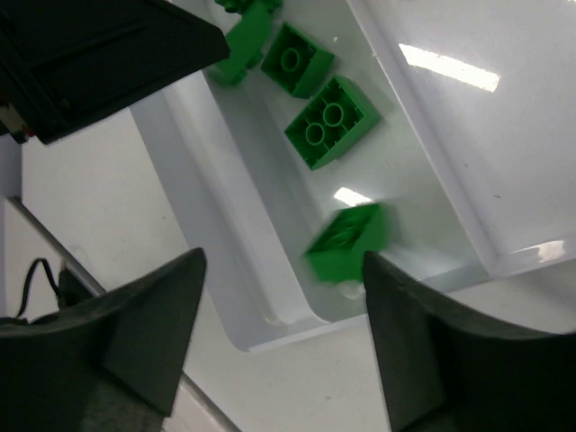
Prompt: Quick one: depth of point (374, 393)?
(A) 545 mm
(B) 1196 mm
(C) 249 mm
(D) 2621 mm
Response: C

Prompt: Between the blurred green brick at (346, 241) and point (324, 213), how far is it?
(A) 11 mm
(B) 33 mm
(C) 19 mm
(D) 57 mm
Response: D

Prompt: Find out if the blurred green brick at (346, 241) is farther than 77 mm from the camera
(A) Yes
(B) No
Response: A

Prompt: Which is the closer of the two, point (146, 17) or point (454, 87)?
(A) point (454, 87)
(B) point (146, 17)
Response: B

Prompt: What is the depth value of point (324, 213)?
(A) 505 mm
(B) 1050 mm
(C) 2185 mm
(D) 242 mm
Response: D

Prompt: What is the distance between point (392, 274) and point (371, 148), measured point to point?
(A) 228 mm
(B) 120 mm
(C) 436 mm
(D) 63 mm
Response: B

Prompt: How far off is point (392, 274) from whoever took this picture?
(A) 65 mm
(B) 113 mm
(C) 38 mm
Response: B

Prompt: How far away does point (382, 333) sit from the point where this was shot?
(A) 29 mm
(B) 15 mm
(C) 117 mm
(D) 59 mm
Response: C

